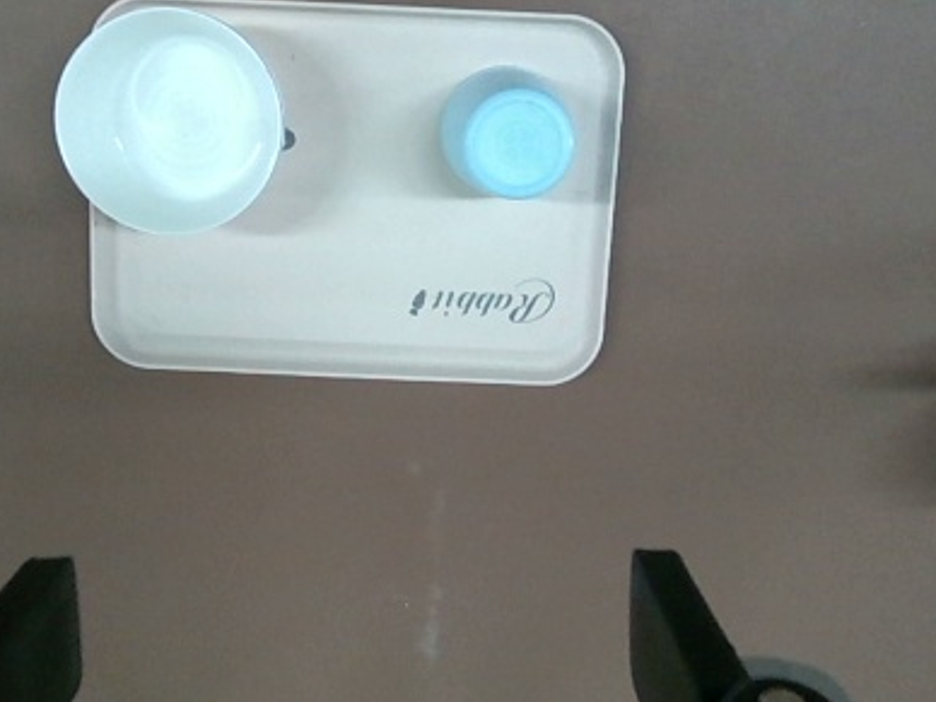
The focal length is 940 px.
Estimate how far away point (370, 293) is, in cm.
56.4
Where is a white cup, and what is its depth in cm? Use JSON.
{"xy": [172, 129], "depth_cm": 53.2}
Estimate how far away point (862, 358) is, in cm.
57.7
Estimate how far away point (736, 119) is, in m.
0.551
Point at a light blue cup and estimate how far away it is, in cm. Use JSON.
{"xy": [510, 136], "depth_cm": 45.5}
